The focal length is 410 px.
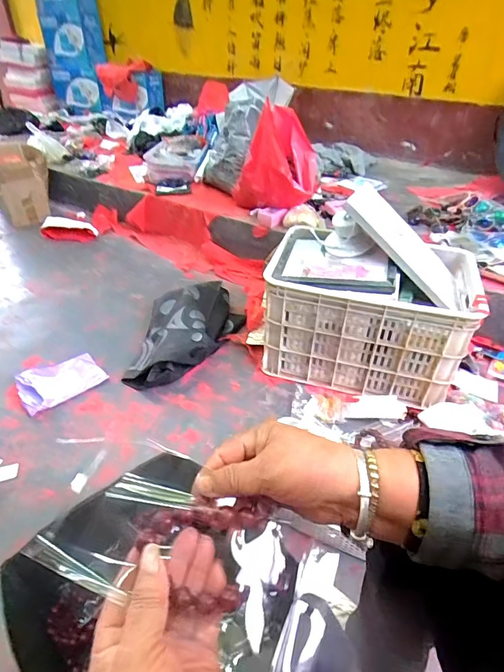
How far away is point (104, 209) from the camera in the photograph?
2042 mm

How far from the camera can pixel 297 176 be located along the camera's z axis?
157.1cm

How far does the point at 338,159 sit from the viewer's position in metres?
2.194

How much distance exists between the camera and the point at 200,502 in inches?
11.80

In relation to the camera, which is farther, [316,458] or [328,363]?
[328,363]

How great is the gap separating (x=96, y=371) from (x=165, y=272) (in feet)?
2.000

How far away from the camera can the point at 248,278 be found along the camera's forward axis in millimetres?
1626

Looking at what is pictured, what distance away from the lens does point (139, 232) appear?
1.956 meters

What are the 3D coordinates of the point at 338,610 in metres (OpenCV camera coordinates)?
(0.133, 0.419, 0.631)

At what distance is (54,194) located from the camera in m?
2.343

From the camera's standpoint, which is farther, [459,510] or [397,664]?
[397,664]

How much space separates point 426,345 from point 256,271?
0.820 m

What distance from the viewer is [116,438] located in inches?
37.92

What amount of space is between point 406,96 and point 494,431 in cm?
201.7

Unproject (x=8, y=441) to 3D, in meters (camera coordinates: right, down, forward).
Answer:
(-0.565, 0.246, 0.960)

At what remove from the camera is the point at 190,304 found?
4.166 feet

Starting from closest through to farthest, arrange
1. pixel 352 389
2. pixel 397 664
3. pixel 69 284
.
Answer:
pixel 397 664 < pixel 352 389 < pixel 69 284

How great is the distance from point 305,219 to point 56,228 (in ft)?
3.701

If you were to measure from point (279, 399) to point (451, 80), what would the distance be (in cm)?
212.5

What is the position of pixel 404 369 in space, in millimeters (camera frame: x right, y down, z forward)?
(373, 81, 1010)

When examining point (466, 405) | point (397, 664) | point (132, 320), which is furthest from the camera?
point (132, 320)

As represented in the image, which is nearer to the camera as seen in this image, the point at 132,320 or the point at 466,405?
the point at 466,405

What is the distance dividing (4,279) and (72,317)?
441 mm
